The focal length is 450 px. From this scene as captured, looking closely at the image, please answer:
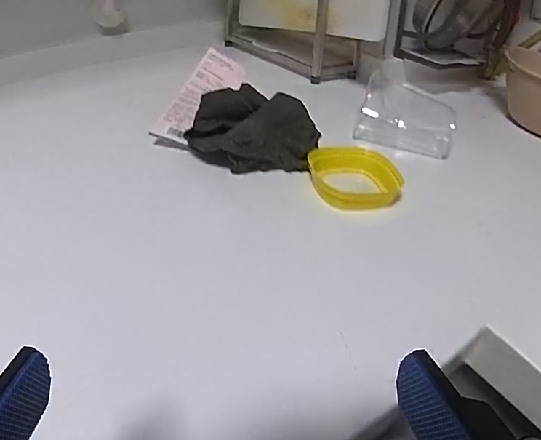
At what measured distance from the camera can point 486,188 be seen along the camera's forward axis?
388 mm

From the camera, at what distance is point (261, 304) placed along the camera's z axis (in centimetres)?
24.7

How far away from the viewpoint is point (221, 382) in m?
0.204

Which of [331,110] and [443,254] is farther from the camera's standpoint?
[331,110]

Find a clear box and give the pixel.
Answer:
(406, 117)

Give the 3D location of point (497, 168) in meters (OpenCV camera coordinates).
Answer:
(0.242, -0.055, 0.427)

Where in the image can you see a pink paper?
[199, 92]

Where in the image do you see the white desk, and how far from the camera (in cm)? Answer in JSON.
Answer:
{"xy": [79, 266], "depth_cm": 25.6}

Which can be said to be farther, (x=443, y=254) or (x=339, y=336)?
(x=443, y=254)

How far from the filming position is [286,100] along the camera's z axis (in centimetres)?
36.3

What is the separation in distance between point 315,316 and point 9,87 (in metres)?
0.515

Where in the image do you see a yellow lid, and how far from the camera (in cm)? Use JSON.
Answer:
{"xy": [355, 179], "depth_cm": 37.3}

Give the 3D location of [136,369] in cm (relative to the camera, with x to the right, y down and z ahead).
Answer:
(-6.5, 7.4, 20.3)

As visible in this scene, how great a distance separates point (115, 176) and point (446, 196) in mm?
279

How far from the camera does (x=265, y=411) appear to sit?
192mm

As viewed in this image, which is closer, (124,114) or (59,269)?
(59,269)

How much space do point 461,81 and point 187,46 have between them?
46.0 cm

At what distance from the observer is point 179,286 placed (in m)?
0.252

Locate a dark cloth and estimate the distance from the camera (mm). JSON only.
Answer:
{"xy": [254, 132], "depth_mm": 348}

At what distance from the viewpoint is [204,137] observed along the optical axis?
0.369 meters

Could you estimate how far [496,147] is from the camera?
0.473 m

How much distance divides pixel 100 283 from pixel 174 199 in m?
0.097
